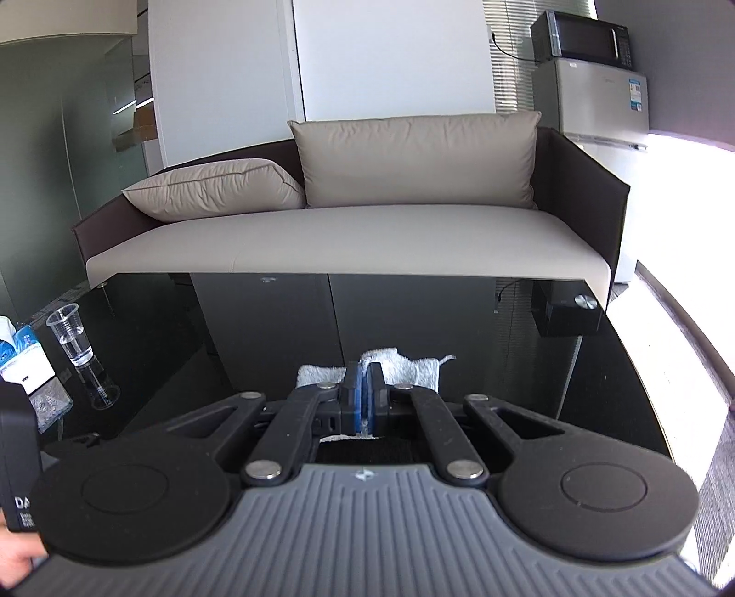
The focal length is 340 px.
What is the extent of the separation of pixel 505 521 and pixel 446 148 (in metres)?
1.26

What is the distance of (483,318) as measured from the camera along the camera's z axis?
46.3 centimetres

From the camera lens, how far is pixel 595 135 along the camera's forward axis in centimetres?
110.4

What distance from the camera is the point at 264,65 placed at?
1.43 meters

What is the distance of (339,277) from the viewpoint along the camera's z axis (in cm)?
63.9

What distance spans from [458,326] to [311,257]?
492 millimetres

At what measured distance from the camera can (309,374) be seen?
385mm

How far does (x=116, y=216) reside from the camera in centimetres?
144.1

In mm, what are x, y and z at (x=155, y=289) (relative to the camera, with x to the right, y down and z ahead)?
(-500, -3, 709)

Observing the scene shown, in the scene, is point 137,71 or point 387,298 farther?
point 137,71

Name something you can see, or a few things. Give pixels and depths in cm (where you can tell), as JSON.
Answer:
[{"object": "towel", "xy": [414, 368], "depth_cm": 37.3}, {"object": "beige sofa", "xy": [349, 239], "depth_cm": 93.8}, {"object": "black box", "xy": [568, 312], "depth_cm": 44.5}, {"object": "clear plastic cup", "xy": [71, 333]}]

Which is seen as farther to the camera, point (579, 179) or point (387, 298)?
point (579, 179)

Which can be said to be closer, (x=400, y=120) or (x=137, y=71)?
(x=400, y=120)

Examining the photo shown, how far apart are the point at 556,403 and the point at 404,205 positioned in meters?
1.00

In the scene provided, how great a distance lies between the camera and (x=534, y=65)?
4.545 feet

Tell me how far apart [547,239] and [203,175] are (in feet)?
4.56

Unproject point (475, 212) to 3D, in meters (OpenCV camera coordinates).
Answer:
(0.363, -0.254, 1.059)

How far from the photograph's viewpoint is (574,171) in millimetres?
900
